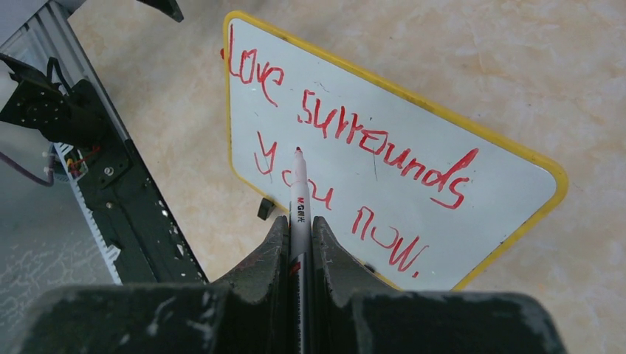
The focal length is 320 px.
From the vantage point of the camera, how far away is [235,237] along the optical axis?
44.1 centimetres

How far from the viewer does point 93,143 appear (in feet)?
1.667

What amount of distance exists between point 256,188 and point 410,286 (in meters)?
0.215

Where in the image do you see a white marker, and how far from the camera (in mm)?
[298, 192], 154 mm

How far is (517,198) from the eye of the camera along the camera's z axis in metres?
0.216

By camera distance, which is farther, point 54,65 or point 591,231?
point 54,65

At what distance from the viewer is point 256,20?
0.268 meters

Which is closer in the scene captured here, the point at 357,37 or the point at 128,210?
the point at 357,37

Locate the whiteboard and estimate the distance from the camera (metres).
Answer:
(489, 192), 0.226 metres

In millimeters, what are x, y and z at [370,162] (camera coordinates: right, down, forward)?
(50, -15, 277)

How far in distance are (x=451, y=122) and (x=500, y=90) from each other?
0.218 meters

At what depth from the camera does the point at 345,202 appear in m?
0.325

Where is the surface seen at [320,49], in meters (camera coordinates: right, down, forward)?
(0.006, -0.101, 0.249)

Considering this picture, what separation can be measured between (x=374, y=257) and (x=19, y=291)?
58.3 cm

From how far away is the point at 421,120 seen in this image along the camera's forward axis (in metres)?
0.227

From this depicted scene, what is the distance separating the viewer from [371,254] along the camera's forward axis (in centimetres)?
34.3

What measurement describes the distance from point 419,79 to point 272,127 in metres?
0.207

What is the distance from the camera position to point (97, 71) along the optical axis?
556 mm

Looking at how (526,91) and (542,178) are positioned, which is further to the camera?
(526,91)
